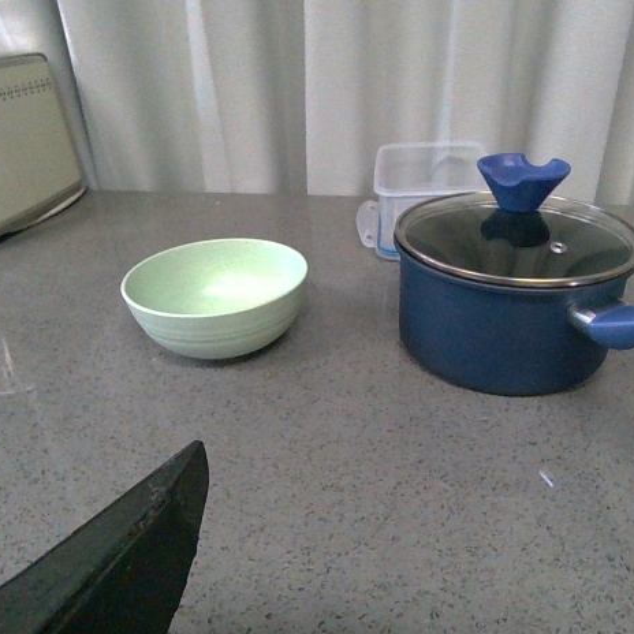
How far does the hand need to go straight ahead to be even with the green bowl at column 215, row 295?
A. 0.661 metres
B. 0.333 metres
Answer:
B
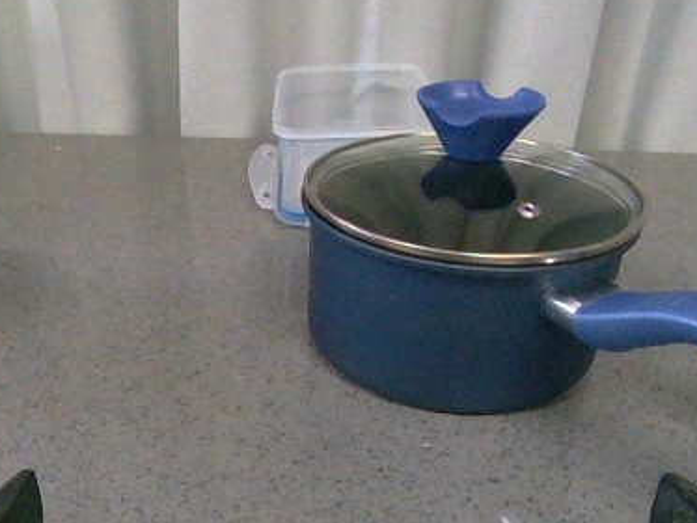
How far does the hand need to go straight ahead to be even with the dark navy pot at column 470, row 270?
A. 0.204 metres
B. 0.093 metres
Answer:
A
